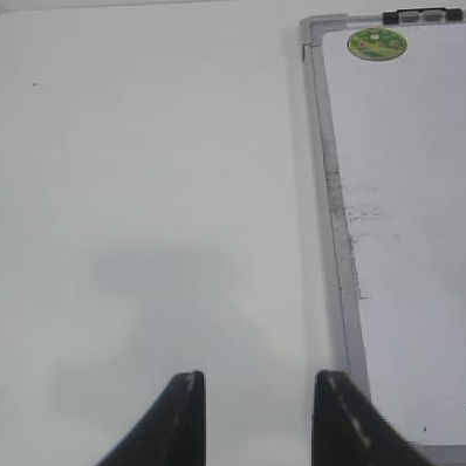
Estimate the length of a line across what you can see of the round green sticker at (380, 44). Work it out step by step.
Physical span ≈ 5.5 cm
Opposite edges: (348, 44), (406, 44)
Apparent span = 406 - 348 = 58 px
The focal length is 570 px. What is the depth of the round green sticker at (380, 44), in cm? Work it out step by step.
Distance = focal length * physical span / apparent span = 570 * 5.5 / 58 = 54.1 cm
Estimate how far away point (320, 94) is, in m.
0.513
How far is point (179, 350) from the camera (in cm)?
36.4
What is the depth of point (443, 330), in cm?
35.9
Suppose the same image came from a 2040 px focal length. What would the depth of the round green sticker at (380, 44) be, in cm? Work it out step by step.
Distance = focal length * physical span / apparent span = 2040 * 5.5 / 58 = 193.4 cm
